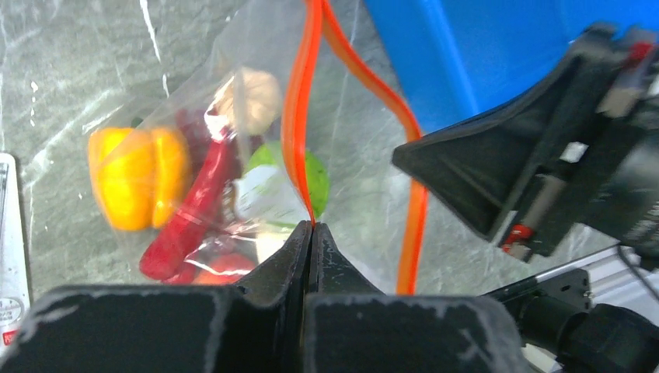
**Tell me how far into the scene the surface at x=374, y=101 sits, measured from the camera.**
365 millimeters

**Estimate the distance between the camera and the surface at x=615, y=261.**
483 millimeters

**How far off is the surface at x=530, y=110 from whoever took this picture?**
143 millimeters

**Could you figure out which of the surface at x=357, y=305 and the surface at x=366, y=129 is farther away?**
The surface at x=366, y=129

